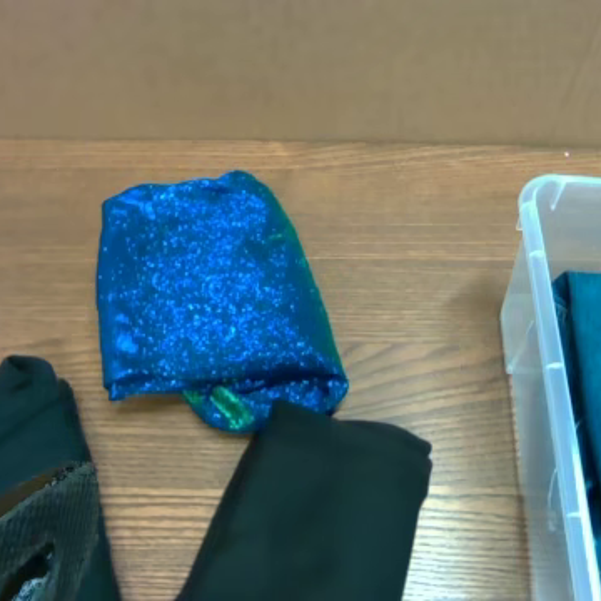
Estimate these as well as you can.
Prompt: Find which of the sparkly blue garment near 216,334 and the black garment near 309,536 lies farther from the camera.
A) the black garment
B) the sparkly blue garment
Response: B)

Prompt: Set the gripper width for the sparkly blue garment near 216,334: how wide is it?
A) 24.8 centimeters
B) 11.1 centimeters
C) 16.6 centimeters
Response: C)

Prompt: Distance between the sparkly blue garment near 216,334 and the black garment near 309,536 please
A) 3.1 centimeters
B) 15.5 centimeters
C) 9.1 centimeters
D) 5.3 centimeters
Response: B)

